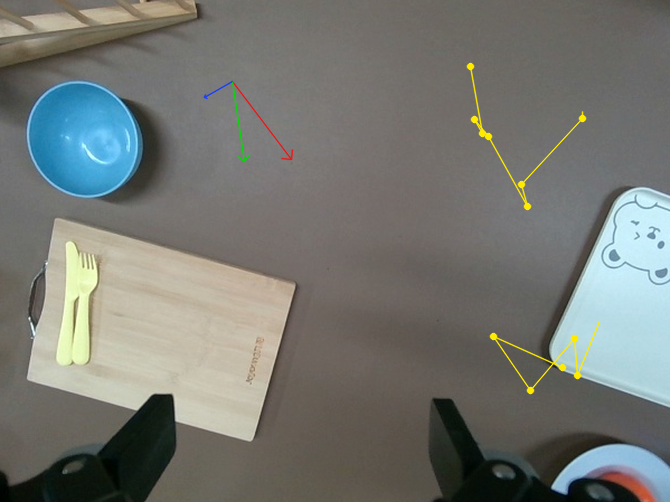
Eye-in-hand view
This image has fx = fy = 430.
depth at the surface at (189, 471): 0.624 m
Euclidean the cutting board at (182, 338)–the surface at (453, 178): 0.422 m
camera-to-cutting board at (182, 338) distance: 0.586 m
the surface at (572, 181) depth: 0.573 m
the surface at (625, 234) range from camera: 0.577 m
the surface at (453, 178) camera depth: 0.572 m
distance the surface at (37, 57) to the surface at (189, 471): 0.598 m
